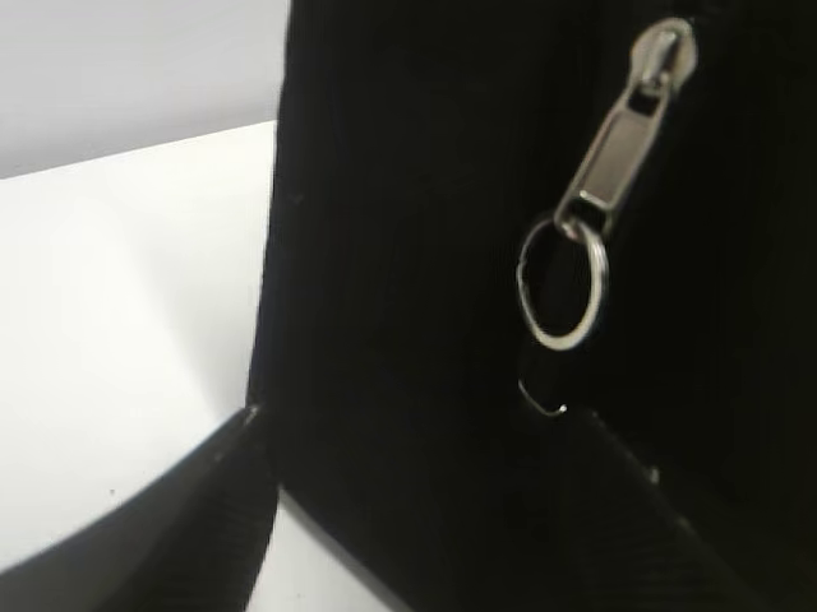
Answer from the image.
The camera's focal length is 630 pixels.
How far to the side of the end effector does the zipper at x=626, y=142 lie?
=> right: 3.2 cm
